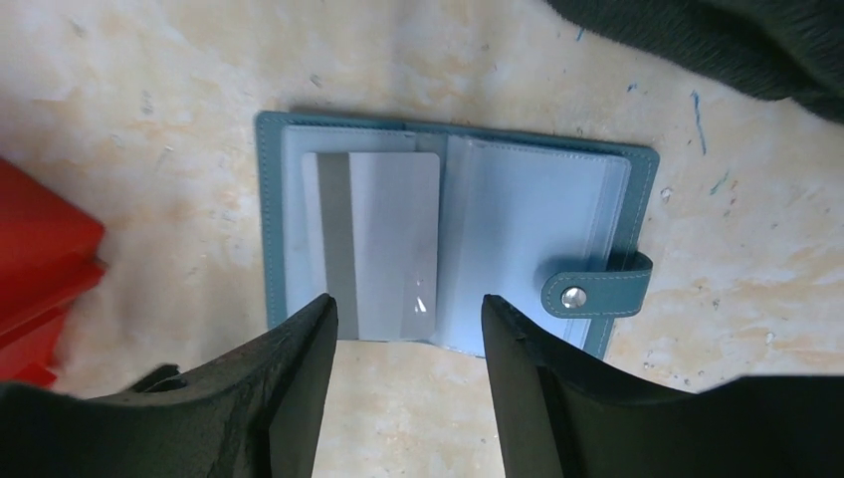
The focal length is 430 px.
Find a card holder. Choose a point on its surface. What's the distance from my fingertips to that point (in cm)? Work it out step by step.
Where the fingertips would meet: pixel (410, 301), depth ~ 14.9 cm
Card holder: pixel (537, 196), depth ~ 16.7 cm
Ahead = object depth - fingertip depth = 16.7 - 14.9 = 1.8 cm
Right of the fingertips ~ 4.9 cm
Down from the fingertips ~ -3.8 cm
Distance = sqrt(ahead**2 + right**2 + down**2) = sqrt(1.8**2 + 4.9**2 + (-3.8)**2) = 6.5 cm
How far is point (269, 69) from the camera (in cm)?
17.5
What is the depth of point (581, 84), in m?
0.161
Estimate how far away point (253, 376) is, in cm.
7.8
